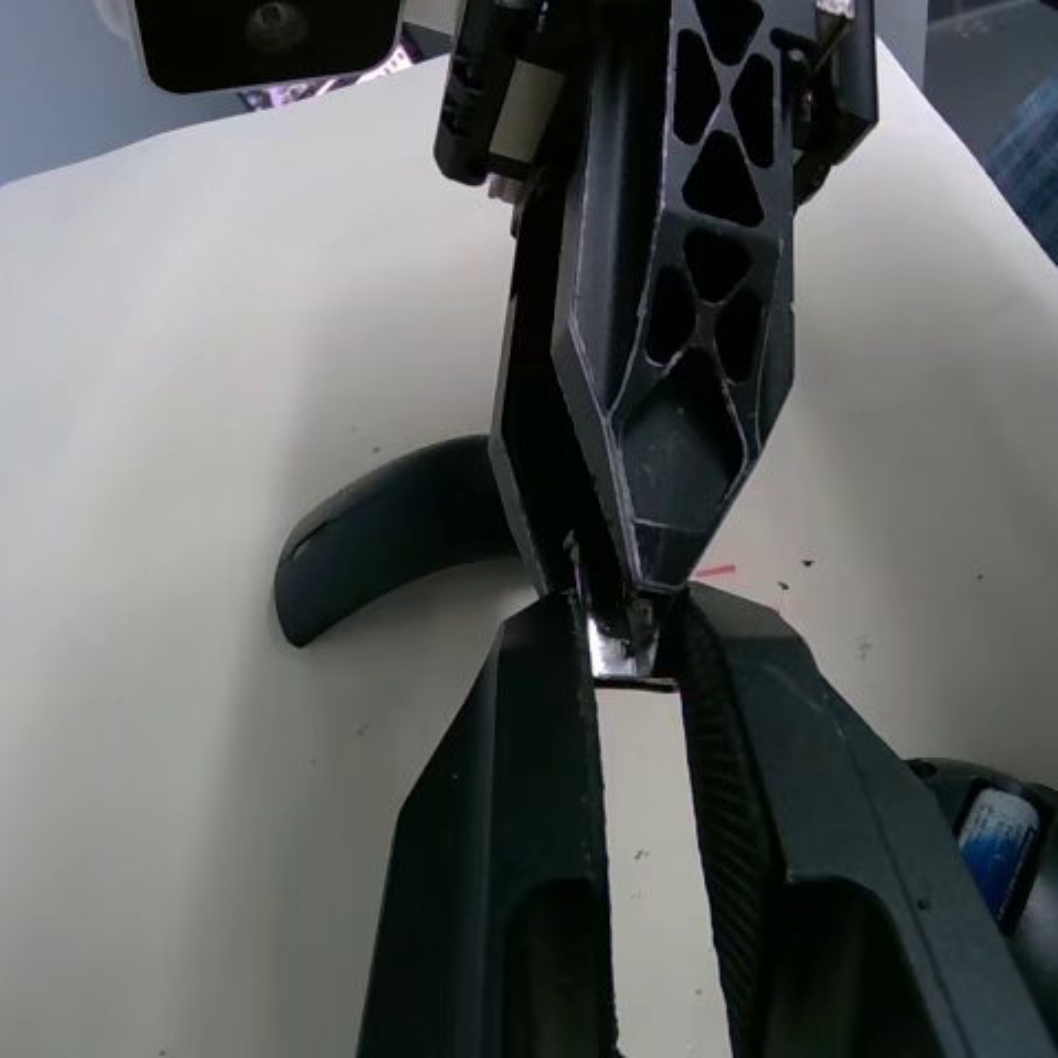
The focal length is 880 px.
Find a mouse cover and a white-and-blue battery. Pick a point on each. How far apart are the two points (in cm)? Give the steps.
Mouse cover: pixel (387, 542), depth ≈ 25.1 cm
White-and-blue battery: pixel (990, 833), depth ≈ 16.2 cm
Difference across the image ≈ 13.9 cm
Depth difference = 25.1 − 16.2 = 8.9 cm
Distance = √(difference across the image² + depth difference²) = √(13.9² + 8.9²) = 16.5 cm
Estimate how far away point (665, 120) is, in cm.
10.0
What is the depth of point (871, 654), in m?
0.223
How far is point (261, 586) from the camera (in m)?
0.298
